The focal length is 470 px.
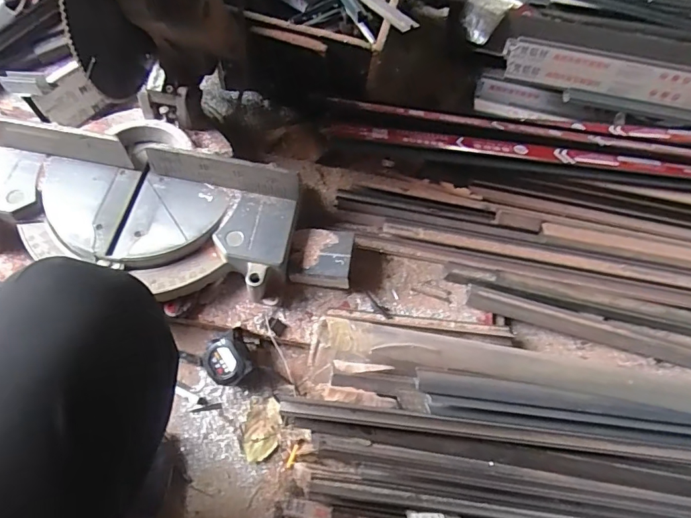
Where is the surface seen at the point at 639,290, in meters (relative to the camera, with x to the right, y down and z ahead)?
(0.474, 0.051, 0.783)

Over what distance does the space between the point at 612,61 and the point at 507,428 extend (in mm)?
641

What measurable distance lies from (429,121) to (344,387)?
45.2 cm

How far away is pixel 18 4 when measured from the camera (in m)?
0.872

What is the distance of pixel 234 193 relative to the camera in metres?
0.699

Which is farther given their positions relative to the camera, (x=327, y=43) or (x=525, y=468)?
(x=327, y=43)

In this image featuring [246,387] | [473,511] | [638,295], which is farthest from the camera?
[638,295]

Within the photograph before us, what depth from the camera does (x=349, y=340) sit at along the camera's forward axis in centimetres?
64.1

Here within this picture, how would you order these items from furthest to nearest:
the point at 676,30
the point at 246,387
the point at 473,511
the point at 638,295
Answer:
the point at 676,30
the point at 638,295
the point at 246,387
the point at 473,511

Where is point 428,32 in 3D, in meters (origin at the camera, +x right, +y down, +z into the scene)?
(0.185, -0.507, 1.058)

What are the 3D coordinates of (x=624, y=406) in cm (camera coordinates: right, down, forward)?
(39.1, 20.7, 68.0)

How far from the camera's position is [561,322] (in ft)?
2.476

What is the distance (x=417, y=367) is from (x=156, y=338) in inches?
17.17

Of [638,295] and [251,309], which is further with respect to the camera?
[638,295]

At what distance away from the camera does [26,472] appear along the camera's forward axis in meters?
0.249

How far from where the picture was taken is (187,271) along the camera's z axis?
2.152 feet

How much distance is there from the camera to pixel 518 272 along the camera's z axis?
760 millimetres

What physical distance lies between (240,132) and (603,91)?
65.4 centimetres

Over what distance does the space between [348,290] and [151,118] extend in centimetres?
41.0

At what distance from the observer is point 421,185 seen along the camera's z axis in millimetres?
826

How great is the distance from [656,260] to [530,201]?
0.719 ft

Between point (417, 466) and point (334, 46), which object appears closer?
point (417, 466)

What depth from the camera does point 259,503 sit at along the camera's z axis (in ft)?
2.050
